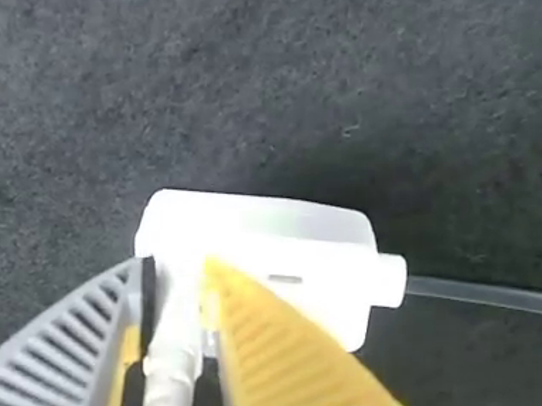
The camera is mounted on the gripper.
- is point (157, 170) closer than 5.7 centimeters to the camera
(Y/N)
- N
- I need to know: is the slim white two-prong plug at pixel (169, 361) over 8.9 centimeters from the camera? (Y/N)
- Y
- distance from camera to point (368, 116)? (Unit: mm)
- ~120 millimeters
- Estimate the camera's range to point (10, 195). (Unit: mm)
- ~132 millimeters
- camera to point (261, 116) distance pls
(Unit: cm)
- ~12.1 centimeters
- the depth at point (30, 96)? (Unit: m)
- ~0.120 meters
